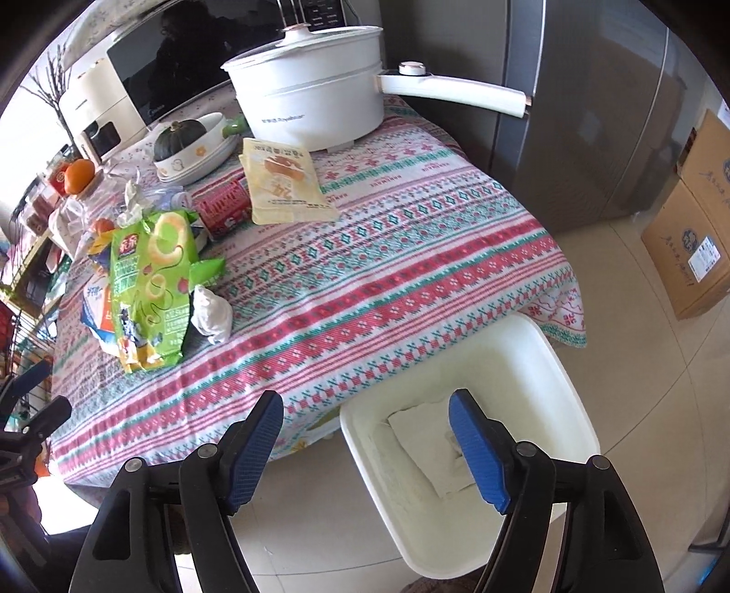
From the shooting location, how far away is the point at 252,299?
25.6 cm

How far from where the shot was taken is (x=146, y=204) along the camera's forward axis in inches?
10.51

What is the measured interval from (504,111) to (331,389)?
1.292 ft

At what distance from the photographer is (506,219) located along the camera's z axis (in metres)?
0.263

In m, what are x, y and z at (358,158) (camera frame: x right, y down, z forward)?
(-0.012, -0.222, 0.340)

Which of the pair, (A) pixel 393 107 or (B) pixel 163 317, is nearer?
(B) pixel 163 317

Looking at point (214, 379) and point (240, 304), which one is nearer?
point (214, 379)

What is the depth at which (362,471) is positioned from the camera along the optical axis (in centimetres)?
22.5

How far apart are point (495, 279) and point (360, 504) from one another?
435 mm

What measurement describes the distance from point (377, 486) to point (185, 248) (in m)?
0.299

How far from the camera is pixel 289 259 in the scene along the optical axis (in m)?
0.271

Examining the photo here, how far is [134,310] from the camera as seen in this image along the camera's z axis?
0.225 meters

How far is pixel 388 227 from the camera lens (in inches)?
10.77

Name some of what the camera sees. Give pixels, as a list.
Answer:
- fridge (593, 114)

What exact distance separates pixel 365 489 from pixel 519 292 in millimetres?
416

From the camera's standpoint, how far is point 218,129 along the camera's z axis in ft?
1.094

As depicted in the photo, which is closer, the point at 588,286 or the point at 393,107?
the point at 393,107

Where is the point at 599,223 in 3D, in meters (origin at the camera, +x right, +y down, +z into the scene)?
(0.721, -0.304, 0.612)
